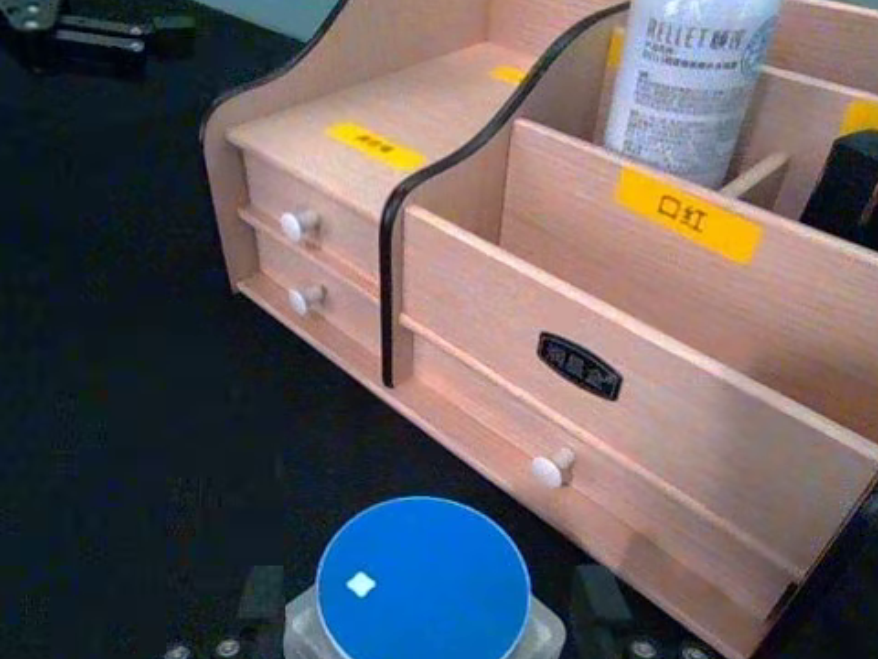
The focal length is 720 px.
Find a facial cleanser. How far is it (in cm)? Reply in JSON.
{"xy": [705, 41], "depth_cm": 21.4}
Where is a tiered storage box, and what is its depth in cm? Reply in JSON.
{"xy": [694, 363], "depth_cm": 18.9}
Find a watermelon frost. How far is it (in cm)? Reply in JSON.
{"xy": [423, 594], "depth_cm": 17.7}
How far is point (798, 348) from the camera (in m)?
0.225
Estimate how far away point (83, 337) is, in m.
0.337
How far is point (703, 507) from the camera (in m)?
0.210
